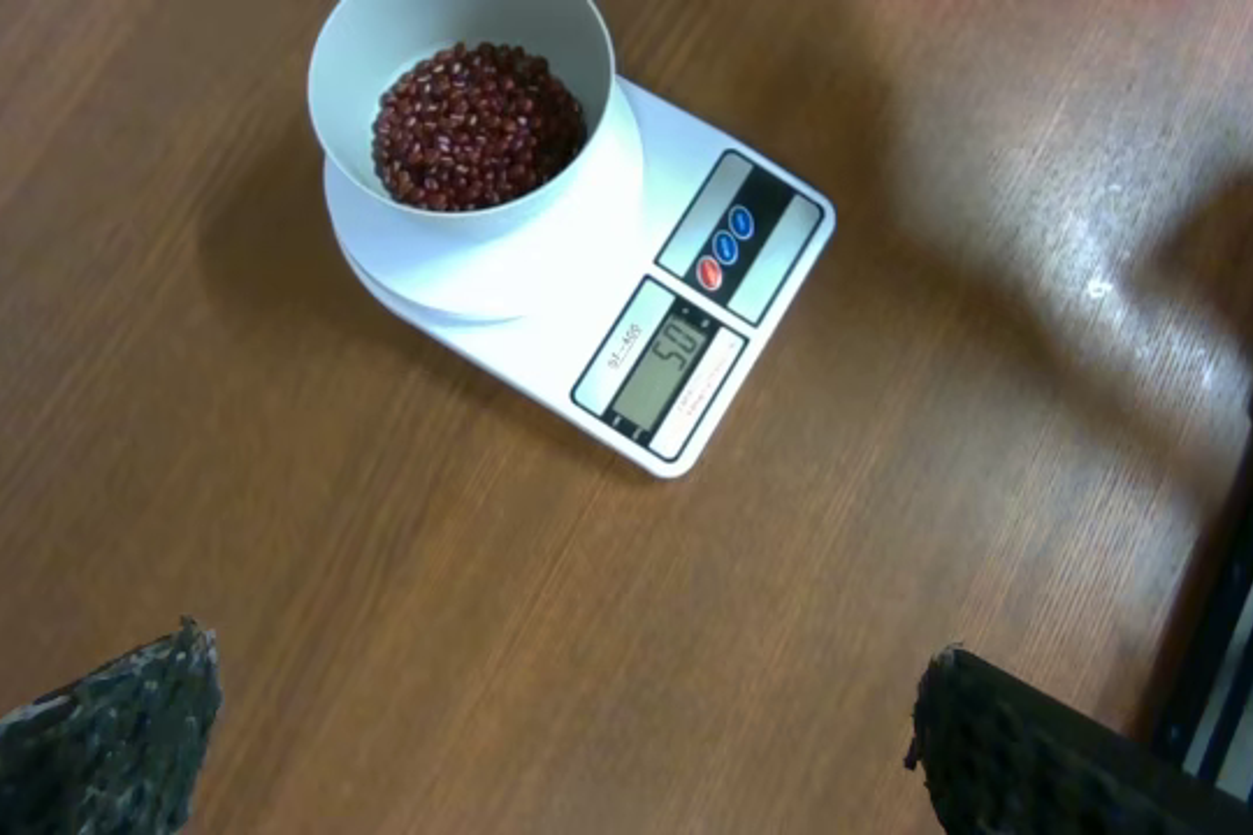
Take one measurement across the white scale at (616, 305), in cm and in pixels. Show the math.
Actual size ≈ 15.2 cm
Edges: (478, 366), (646, 93)
Apparent size = √((646 − 478)² + (366 − 93)²) = 321 px
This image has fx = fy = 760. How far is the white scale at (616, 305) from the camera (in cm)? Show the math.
Depth = focal length × actual size ÷ apparent size = 760 × 15.2 ÷ 321 = 36.0 cm
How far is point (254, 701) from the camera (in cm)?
33.3
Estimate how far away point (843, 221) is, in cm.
36.6
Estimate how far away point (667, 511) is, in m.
0.34
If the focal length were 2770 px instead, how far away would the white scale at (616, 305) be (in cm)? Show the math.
Depth = focal length × actual size ÷ apparent size = 2770 × 15.2 ÷ 321 = 131.2 cm
